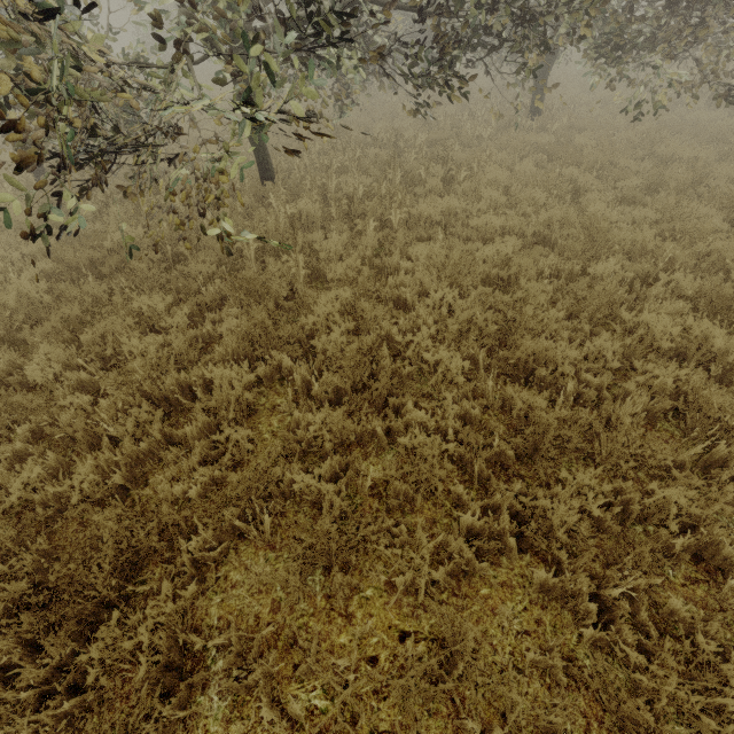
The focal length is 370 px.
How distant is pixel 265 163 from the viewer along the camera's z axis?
816 cm

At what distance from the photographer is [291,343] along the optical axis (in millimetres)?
4453

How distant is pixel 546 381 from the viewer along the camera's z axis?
420cm

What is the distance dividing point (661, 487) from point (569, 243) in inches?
156

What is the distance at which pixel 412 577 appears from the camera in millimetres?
2764

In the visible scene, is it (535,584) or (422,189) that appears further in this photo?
(422,189)

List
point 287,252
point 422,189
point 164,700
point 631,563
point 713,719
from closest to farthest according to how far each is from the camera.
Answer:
point 713,719, point 164,700, point 631,563, point 287,252, point 422,189

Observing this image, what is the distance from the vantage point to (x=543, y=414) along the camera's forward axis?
3357 mm

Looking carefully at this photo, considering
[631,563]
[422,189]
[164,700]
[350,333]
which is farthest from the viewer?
[422,189]

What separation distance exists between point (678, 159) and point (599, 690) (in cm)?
1090

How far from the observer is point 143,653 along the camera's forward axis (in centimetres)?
242

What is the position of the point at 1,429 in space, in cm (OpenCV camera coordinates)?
(-404, 69, 406)

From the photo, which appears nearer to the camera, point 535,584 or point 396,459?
point 535,584

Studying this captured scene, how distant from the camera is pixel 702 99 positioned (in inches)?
558

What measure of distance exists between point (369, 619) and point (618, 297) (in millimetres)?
4871

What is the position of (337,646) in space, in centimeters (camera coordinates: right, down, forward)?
(-21, 200, 262)

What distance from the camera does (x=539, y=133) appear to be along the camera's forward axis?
11367 mm

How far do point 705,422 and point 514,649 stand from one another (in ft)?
8.95

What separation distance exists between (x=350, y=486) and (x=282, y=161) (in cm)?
954

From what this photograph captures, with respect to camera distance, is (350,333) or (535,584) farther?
(350,333)

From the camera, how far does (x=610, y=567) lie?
2.95m

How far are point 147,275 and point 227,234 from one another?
2833 mm

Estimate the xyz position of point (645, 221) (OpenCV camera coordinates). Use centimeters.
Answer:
(500, -261, 660)
